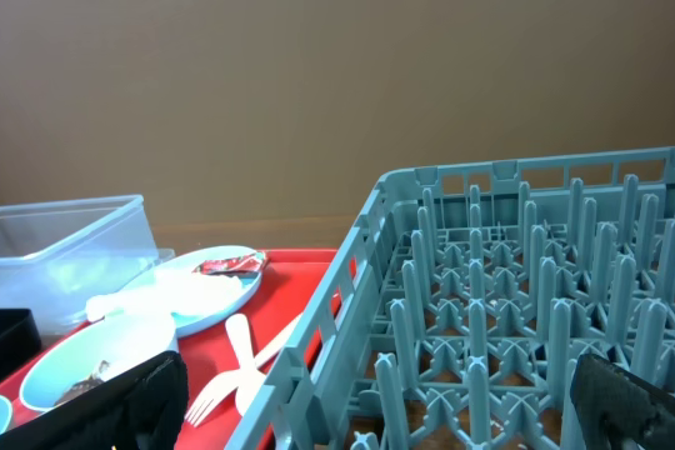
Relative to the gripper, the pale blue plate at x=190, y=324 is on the left.
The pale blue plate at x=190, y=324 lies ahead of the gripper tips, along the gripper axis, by 26.6 cm.
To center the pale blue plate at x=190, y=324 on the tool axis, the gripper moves 20.0 cm left and 19.9 cm down.
